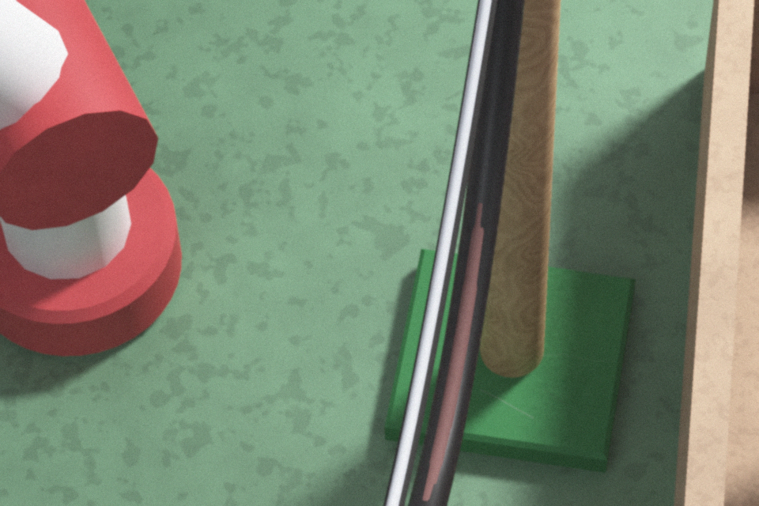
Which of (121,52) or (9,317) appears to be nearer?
(9,317)

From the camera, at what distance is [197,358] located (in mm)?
1181

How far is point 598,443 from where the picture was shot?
113.8 cm

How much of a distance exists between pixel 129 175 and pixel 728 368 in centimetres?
24.7

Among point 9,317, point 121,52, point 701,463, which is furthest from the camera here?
point 121,52

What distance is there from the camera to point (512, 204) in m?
1.043

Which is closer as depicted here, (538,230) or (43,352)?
(538,230)

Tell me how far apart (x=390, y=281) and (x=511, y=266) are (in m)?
0.127

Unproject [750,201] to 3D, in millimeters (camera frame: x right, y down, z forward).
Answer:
(161, -22, 1212)

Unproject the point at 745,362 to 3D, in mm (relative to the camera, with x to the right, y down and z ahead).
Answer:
(153, 46, 1169)

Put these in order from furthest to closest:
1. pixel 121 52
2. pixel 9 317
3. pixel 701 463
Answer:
pixel 121 52, pixel 9 317, pixel 701 463

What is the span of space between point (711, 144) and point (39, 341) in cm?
29.5

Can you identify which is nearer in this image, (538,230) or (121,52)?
(538,230)

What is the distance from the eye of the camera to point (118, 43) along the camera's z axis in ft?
4.162

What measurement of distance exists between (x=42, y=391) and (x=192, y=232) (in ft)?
0.323

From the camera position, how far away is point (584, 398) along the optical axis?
114.9cm

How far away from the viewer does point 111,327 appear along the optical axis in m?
1.166

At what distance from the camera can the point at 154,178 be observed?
3.902 feet

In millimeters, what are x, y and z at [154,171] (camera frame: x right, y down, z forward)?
(-99, -36, 1231)

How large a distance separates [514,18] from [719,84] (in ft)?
0.753

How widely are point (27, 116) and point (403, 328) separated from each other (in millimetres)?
211

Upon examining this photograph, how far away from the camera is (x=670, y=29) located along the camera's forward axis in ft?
4.149

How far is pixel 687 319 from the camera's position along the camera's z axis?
3.873 feet
